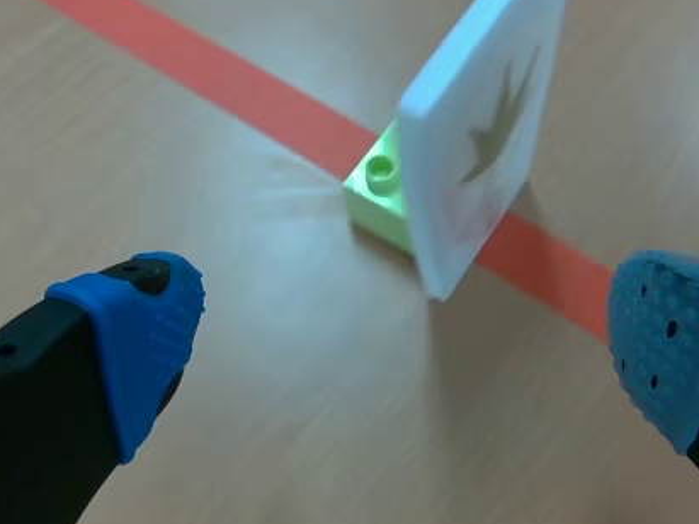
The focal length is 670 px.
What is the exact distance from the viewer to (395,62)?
218mm

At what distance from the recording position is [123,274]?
0.108 m

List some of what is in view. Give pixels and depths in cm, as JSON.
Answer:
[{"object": "card", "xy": [490, 101], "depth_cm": 12.3}, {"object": "small green brick", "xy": [381, 186], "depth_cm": 17.4}]

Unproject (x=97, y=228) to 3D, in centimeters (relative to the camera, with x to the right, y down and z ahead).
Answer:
(-7.5, -1.0, 19.8)

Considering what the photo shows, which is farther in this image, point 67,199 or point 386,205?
point 67,199

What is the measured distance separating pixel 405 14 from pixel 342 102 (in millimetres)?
42

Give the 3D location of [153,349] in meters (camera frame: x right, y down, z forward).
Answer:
(-0.032, 0.014, 0.110)

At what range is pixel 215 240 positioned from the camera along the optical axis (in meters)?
0.195

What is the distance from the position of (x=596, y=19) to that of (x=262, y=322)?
0.490 feet

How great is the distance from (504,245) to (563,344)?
0.104 feet

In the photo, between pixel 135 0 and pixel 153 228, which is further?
pixel 135 0

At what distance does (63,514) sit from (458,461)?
0.099 meters

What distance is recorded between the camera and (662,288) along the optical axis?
0.358 ft

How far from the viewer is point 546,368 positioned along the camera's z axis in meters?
0.174

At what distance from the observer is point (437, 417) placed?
0.171m

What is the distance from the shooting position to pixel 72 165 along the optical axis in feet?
0.683

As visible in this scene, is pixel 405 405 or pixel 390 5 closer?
pixel 405 405

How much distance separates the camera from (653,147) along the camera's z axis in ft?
0.655
